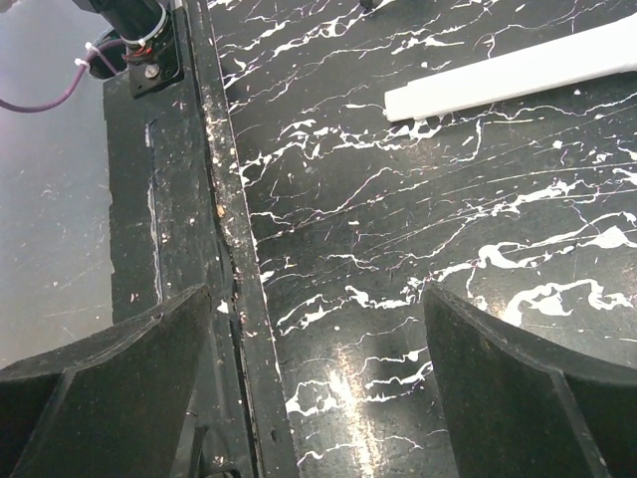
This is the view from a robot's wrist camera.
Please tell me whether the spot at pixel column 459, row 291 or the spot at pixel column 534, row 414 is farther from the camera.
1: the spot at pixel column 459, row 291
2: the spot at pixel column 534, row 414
1
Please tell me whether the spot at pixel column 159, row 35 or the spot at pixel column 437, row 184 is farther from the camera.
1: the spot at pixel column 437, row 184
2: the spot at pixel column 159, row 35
2
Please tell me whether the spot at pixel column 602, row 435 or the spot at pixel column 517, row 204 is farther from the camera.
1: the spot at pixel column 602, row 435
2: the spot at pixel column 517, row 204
2
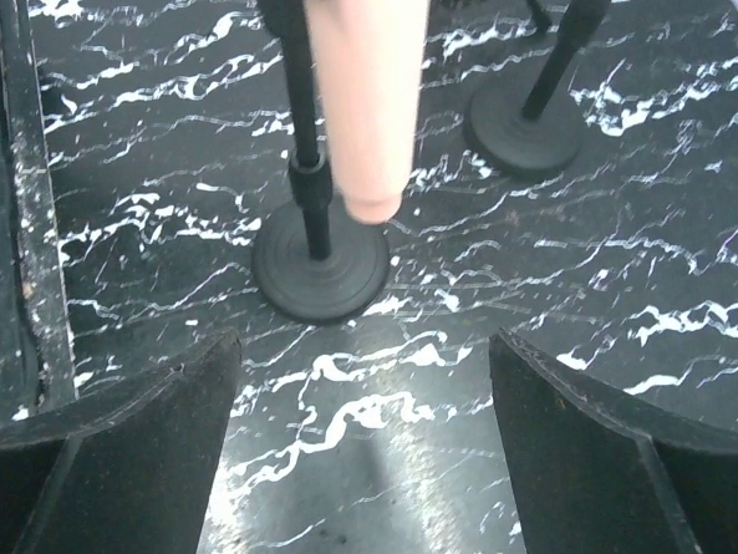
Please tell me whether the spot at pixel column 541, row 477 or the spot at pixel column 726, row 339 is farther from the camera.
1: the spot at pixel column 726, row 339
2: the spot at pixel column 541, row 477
1
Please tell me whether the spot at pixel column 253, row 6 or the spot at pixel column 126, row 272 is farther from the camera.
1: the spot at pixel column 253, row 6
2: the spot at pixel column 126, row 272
1
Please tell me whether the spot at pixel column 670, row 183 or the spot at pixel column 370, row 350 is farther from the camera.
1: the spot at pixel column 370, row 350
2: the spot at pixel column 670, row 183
2
